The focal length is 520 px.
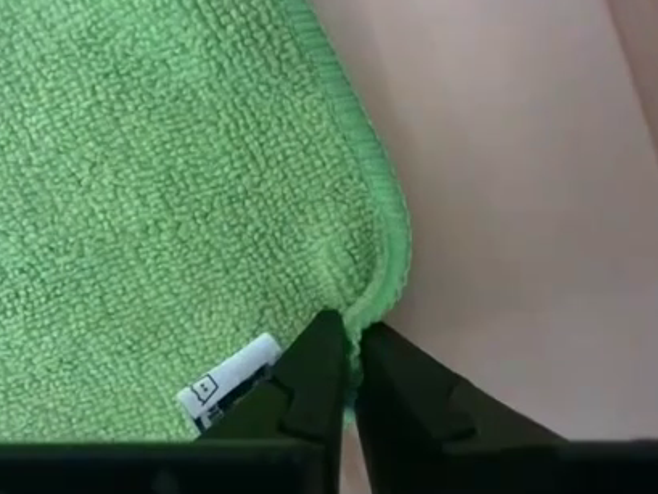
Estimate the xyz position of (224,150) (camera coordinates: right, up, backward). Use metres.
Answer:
(-0.021, 0.020, -0.104)

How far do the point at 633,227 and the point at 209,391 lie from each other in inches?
3.68

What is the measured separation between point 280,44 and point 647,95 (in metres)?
0.07

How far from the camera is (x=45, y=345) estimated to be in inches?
4.36

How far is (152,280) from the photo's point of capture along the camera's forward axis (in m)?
0.11

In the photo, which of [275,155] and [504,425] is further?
[275,155]

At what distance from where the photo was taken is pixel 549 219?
0.359 feet

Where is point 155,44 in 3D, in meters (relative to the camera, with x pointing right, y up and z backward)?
(-0.034, 0.040, -0.100)

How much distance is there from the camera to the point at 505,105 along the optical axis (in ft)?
0.34

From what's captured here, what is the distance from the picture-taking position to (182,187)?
0.11 m

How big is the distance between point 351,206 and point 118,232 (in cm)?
4.9

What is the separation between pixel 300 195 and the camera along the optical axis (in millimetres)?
106

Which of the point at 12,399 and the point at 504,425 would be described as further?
the point at 12,399

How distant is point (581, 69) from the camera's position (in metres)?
0.10

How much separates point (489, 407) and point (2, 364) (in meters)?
0.10

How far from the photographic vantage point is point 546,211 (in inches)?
4.29

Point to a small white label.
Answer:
(227, 403)

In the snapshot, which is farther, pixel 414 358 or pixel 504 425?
pixel 414 358
